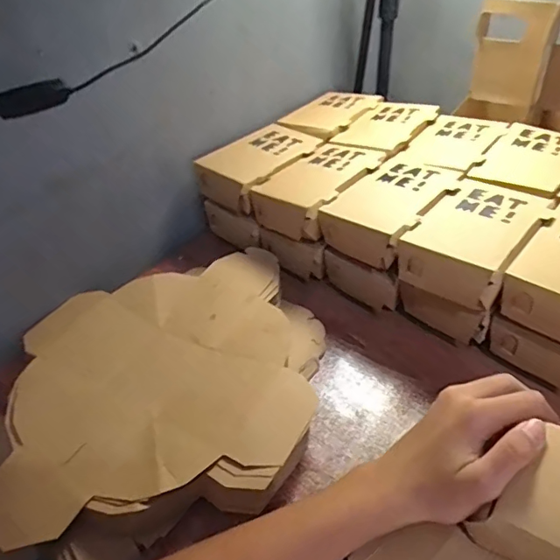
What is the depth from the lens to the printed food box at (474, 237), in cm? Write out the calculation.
Edges: (505, 187), (434, 295)
Actual size across the line of sight ≈ 12.4 cm
Apparent size = √((505 - 434)² + (295 - 187)²) = 129 px
Focal length ≈ 490 px
Distance from the camera = focal length × actual size / apparent size = 490 × 12.4 / 129 = 47.1 cm
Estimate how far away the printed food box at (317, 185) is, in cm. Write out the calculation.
Edges: (257, 222), (386, 153)
Actual size across the line of sight ≈ 17.0 cm
Apparent size = √((386 - 257)² + (222 - 153)²) = 146 px
Distance from the camera = focal length × actual size / apparent size = 490 × 17.0 / 146 = 57.1 cm
